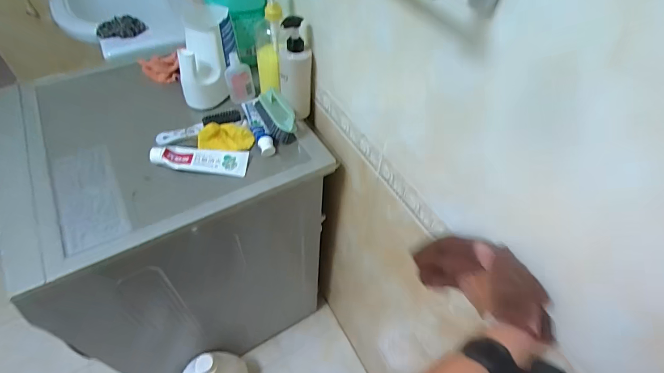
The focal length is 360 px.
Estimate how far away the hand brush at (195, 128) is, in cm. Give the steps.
Edge pixels: (155, 142), (241, 114)
Actual size across the view ≈ 19.3 cm
Size in the image = √((241 - 155)² + (142 - 114)²) = 90 px
Depth = focal length × actual size / size in the image = 360 × 19.3 / 90 = 77.2 cm
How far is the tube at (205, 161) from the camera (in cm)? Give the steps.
Edge pixels: (149, 155), (248, 164)
Actual size across the view ≈ 20.1 cm
Size in the image = √((248 - 149)² + (164 - 155)²) = 99 px
Depth = focal length × actual size / size in the image = 360 × 20.1 / 99 = 73.1 cm
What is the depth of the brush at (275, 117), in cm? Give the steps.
Edge pixels: (265, 91), (291, 142)
Actual size across the view ≈ 12.8 cm
Size in the image = √((291 - 265)² + (142 - 91)²) = 57 px
Depth = focal length × actual size / size in the image = 360 × 12.8 / 57 = 80.8 cm
